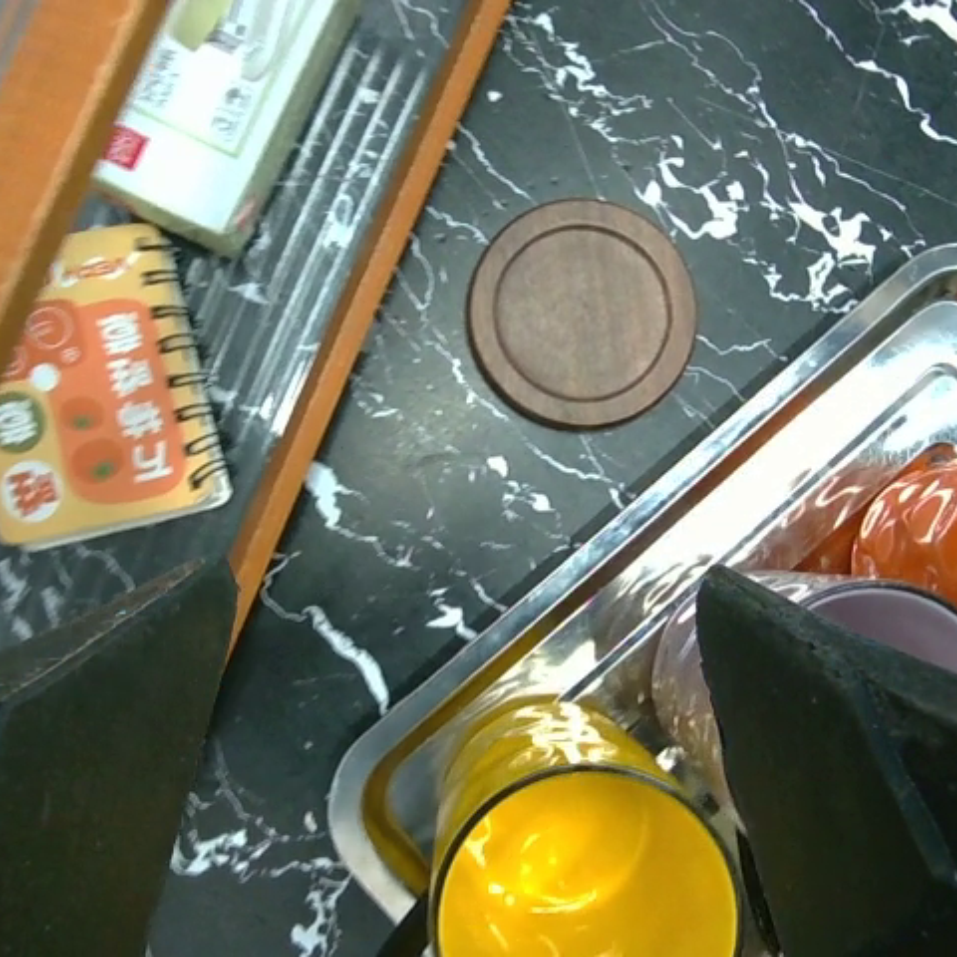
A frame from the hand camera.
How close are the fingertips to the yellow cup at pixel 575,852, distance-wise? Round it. 8 inches
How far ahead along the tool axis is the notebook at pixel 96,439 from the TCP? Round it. 4 inches
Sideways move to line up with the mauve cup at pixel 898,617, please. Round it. 5 inches to the right
